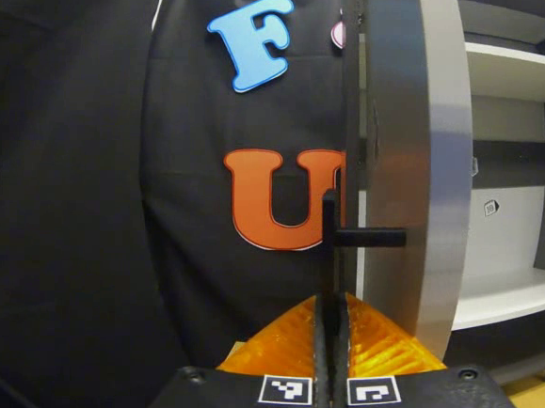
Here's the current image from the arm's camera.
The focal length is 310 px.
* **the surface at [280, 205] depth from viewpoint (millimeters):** 818
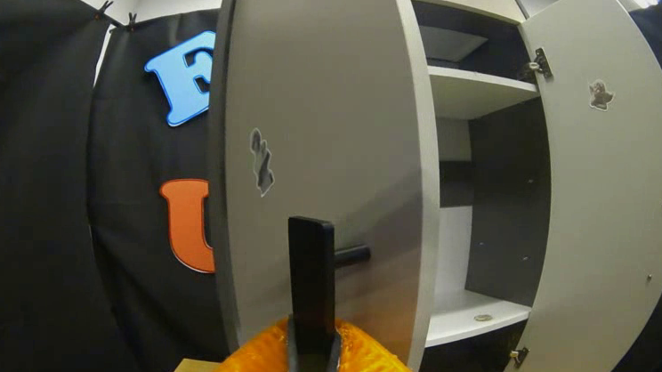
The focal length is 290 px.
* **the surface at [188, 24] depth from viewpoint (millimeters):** 761
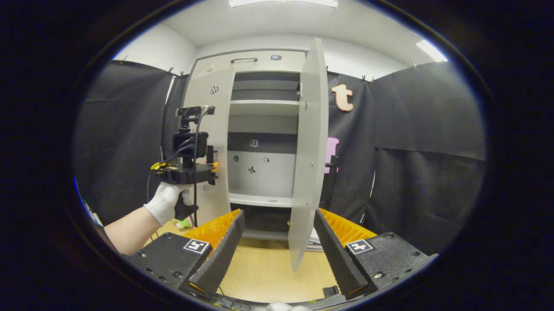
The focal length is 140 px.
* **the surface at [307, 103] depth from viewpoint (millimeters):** 330
